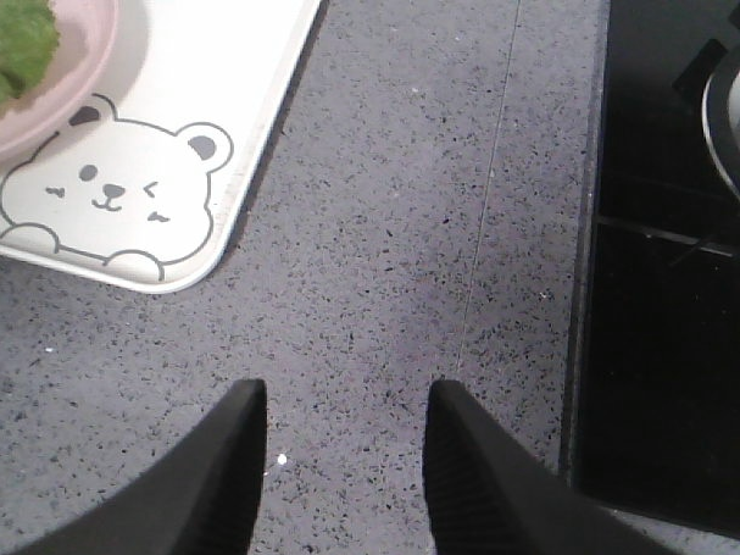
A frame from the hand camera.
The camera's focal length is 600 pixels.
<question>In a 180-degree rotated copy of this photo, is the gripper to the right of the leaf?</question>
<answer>no</answer>
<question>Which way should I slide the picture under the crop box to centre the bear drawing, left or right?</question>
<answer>right</answer>
